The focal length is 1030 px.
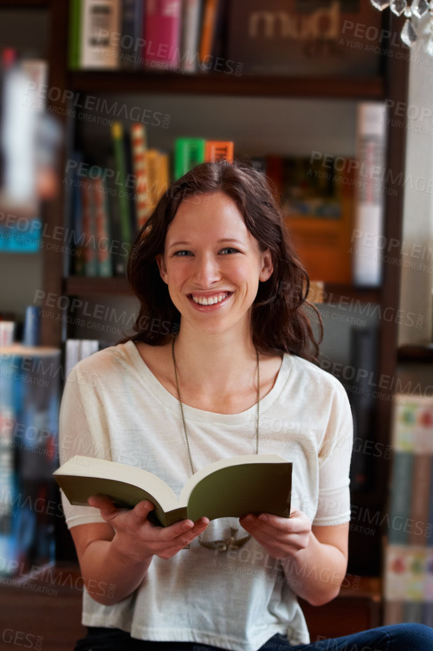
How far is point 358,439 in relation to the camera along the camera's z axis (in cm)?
211

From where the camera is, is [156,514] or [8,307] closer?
[156,514]

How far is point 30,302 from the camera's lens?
7.50ft

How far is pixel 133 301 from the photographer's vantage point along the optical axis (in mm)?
2269

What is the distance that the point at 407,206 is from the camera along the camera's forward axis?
2229 millimetres

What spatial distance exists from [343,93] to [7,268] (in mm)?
822

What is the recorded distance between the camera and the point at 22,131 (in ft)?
6.98

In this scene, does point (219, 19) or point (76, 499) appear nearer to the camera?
point (76, 499)

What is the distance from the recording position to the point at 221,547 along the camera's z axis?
147 cm

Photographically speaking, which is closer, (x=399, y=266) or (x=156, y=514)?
(x=156, y=514)

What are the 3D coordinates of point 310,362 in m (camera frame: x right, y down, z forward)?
(0.15, 0.06, 1.65)

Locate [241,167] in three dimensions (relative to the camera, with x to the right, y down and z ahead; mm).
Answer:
(37, -238, 1563)

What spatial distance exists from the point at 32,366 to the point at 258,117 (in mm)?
746

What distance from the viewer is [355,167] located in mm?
2178

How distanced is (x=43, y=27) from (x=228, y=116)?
1.49 ft

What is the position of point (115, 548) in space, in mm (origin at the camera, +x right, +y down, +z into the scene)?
(-132, 292, 1335)

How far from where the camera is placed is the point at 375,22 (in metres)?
2.15

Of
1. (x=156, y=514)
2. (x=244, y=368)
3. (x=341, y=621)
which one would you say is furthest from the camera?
(x=341, y=621)

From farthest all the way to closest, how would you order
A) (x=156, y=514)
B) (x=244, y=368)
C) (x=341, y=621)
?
(x=341, y=621) > (x=244, y=368) > (x=156, y=514)

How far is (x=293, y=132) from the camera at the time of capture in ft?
7.48

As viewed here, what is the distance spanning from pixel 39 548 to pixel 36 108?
0.90m

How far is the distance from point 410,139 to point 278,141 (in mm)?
285

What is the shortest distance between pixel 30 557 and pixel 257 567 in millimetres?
731
